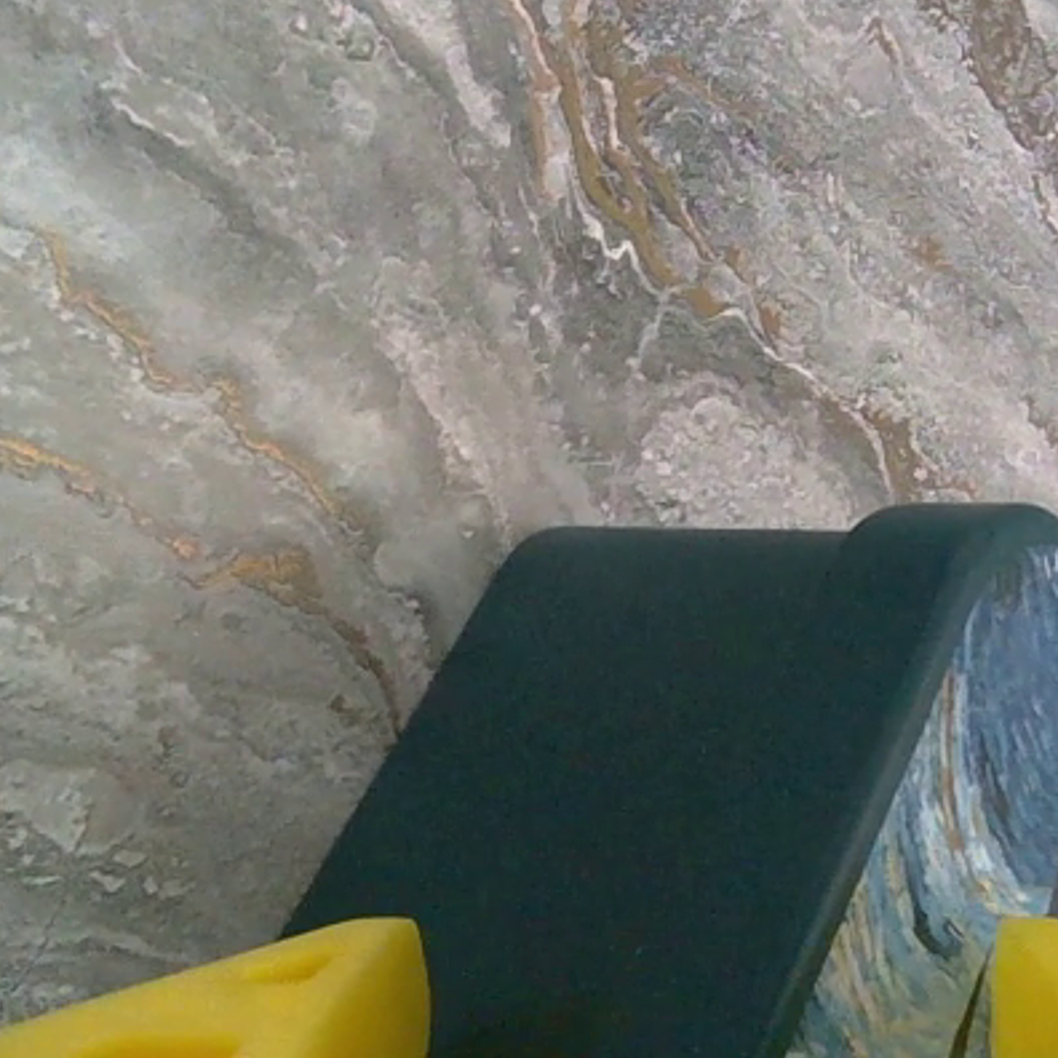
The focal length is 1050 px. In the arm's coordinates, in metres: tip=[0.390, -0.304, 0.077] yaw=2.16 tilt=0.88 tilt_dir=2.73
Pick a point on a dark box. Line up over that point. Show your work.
Dark box: at (650, 824)
Spot straight below the gripper: (692, 971)
Gap right in the picture ≈ -0.003 m
Gap up in the picture ≈ 0.014 m
Picture right, in the arm's axes = (cos(yaw), sin(yaw)) = (cos(2.16), sin(2.16)) = (-0.556, 0.831)
Picture up, in the arm's axes = (-sin(yaw), cos(yaw)) = (-0.831, -0.556)
Move = gap right · picture right + gap up · picture up = -0.003 · (-0.556, 0.831) + 0.014 · (-0.831, -0.556) = (-0.010, -0.010) m
Goal = tip + move = (0.390, -0.304) + (-0.010, -0.010) = (0.380, -0.314) m
Length of the move = √((-0.010)² + (-0.010)²) = 0.014 m
Lined up to begin with (within 0.02 m)? 0.014 < 0.02, so yes
